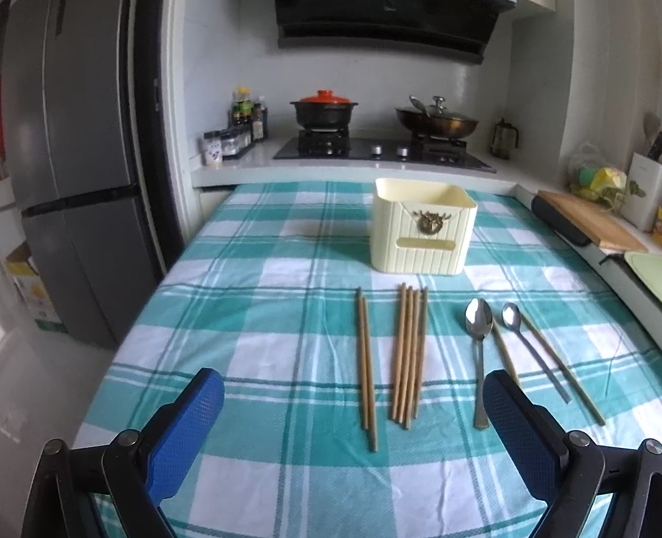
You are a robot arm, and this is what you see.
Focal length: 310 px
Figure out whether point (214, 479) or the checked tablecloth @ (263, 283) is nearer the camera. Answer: Looks like point (214, 479).
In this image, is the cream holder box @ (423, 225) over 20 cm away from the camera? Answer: yes
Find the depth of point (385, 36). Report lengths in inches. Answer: 39.8 in.
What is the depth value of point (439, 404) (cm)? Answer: 29.5 cm from the camera.
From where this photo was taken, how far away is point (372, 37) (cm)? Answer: Roughly 102.2 cm.
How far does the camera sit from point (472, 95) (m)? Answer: 1.192 m or so.
